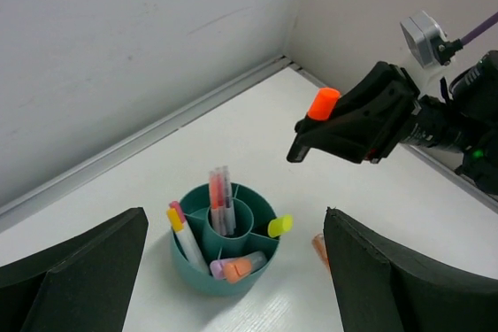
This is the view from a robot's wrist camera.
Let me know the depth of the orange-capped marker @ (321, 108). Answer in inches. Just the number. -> 14.9
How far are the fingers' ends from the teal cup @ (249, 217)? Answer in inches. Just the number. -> 12.5
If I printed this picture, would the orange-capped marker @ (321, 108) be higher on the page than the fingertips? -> yes
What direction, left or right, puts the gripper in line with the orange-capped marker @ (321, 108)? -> right
